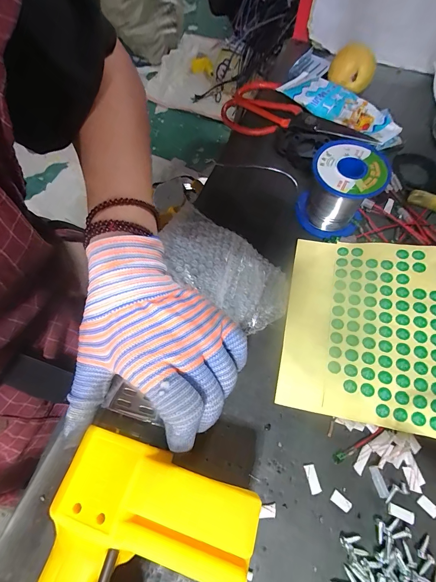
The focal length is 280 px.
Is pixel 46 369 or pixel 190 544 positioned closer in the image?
pixel 190 544

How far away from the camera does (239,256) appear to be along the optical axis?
0.258m

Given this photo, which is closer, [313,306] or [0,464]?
[313,306]

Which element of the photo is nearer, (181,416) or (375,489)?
(181,416)

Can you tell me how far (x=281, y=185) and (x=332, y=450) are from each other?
0.252 meters

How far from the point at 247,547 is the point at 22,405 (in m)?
0.232

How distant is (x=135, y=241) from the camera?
20.4 centimetres

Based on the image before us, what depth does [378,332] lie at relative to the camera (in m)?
0.228

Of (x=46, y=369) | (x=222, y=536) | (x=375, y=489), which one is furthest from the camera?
(x=46, y=369)

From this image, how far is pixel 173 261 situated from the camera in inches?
9.95

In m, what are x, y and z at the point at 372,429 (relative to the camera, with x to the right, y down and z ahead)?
(0.119, 0.107, 0.217)

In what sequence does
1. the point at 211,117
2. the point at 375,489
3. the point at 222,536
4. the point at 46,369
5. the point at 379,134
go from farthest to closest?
the point at 211,117, the point at 379,134, the point at 46,369, the point at 375,489, the point at 222,536

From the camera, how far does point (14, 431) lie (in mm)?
271

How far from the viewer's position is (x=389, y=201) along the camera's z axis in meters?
0.308

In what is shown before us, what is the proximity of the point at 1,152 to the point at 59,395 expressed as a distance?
205mm

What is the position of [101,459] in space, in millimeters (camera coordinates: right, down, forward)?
(-68, 99, 165)

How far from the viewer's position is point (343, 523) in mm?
193

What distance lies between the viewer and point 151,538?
0.489 feet

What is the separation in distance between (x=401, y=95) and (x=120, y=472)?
0.559 metres

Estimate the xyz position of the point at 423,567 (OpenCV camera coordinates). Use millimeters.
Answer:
(133, 179, 183)

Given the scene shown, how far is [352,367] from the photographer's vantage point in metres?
0.222

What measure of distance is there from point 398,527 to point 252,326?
0.167m

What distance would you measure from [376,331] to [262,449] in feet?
0.424
